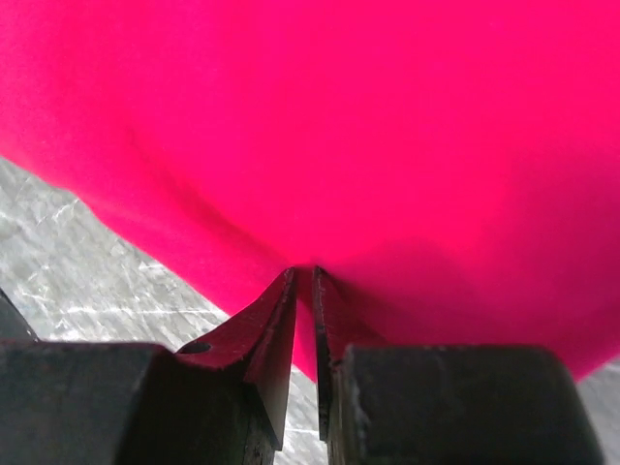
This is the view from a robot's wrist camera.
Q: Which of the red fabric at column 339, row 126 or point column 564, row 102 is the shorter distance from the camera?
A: point column 564, row 102
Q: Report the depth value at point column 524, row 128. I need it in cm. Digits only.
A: 8.9
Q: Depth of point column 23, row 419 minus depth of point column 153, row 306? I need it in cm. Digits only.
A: -19.5
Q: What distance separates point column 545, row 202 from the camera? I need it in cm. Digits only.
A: 9.3
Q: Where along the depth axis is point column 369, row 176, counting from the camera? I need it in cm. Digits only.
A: 11.1
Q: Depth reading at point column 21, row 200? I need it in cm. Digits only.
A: 25.3
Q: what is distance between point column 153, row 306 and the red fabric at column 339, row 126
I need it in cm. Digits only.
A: 17.3
